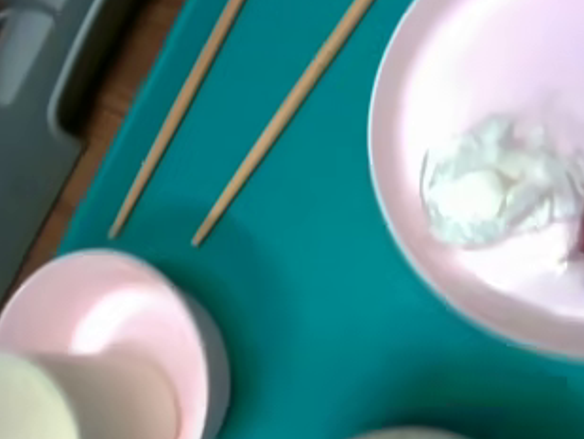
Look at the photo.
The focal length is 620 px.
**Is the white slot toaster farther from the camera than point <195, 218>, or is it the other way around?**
I don't see a white slot toaster.

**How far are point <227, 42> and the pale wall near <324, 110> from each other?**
This photo doesn't show any pale wall.

